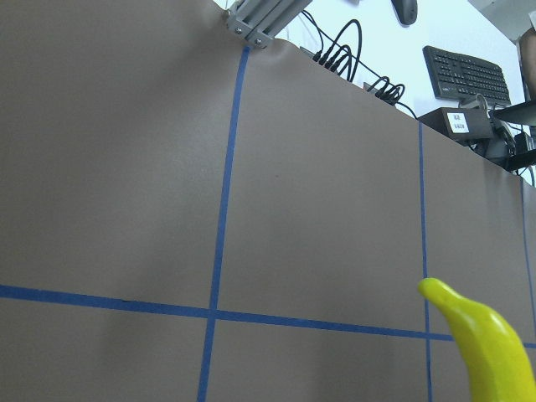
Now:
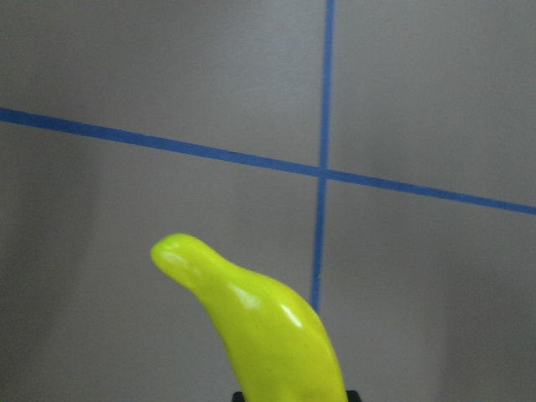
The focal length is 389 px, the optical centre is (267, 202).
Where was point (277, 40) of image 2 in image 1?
[175, 196]
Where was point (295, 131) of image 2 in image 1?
[187, 276]
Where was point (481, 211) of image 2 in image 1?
[353, 338]
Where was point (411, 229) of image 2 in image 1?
[293, 361]
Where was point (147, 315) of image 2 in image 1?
out of view
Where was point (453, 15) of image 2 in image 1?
[325, 172]
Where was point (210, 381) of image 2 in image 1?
out of view
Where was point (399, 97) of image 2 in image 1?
[281, 241]
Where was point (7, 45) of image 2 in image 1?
out of view
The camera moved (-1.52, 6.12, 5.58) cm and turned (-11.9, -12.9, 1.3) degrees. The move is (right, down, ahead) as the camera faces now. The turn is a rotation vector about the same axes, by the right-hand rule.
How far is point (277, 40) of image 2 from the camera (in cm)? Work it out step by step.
Same point in image 1: (175, 196)
Lens distortion: small
Corrected for the turn = (175, 196) rotated by (11.9, 12.9, -1.3) degrees = (262, 116)
Parallax in y = 116 - 40 = 76 px
Pixels from centre = 116 - 202 = -86 px
Depth = (focal length * move down - pixels from centre * move ahead) / parallax = (389 * 6.12 - (-86) * 5.58) / 76 = (2380.68 - (-479.88)) / 76 = 2860.56 / 76 = 37.6 cm
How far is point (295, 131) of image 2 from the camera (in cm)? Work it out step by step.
Same point in image 1: (187, 276)
Lens distortion: small
Corrected for the turn = (187, 276) rotated by (11.9, 12.9, -1.3) degrees = (277, 194)
Parallax in y = 194 - 131 = 63 px
Pixels from centre = 194 - 202 = -8 px
Depth = (focal length * move down - pixels from centre * move ahead) / parallax = (389 * 6.12 - (-8) * 5.58) / 63 = (2380.68 - (-44.64)) / 63 = 2425.32 / 63 = 38.5 cm
